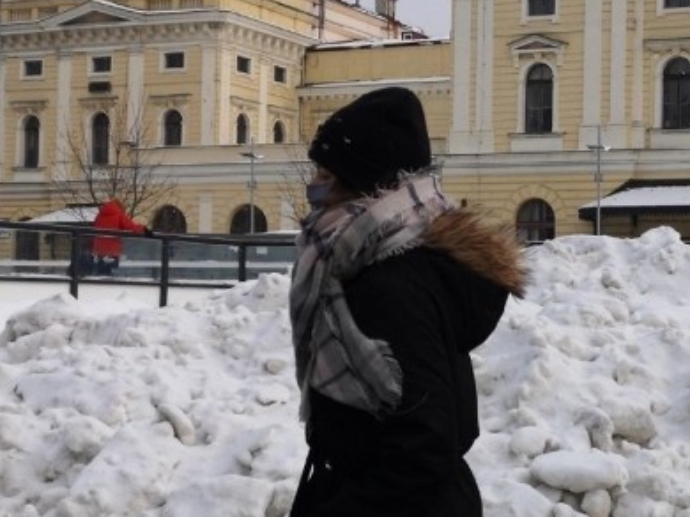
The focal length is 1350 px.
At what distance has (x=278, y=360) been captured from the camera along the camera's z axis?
313 inches

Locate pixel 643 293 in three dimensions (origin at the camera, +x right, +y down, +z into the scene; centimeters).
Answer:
(208, 24, 927)

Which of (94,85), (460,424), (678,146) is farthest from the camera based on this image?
(94,85)

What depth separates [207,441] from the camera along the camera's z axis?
6.89 meters

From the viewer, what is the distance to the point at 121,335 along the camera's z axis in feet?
27.4

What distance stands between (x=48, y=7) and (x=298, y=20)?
10.5 metres

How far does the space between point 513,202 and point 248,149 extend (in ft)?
35.5

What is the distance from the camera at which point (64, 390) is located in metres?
7.31

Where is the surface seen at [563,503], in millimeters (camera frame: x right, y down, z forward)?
(948, 1066, 5808)

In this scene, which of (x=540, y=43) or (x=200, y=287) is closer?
(x=200, y=287)

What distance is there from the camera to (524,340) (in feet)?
24.2

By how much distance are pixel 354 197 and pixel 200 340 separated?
215 inches

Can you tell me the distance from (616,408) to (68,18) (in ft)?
175

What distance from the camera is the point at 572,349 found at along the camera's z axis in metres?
7.42

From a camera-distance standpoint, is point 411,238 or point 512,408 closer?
point 411,238

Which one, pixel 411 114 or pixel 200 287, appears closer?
pixel 411 114

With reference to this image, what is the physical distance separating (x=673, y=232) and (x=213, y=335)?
12.7 feet

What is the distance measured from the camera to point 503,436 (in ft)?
21.2

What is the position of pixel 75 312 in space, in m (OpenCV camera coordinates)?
(-1.78, 0.36, 9.18)

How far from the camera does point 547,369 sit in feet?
22.7

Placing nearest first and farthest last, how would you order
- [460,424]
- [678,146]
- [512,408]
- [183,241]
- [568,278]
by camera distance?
[460,424] < [512,408] < [568,278] < [183,241] < [678,146]

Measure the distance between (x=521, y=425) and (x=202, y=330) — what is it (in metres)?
2.72

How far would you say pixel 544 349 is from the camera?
7.12m
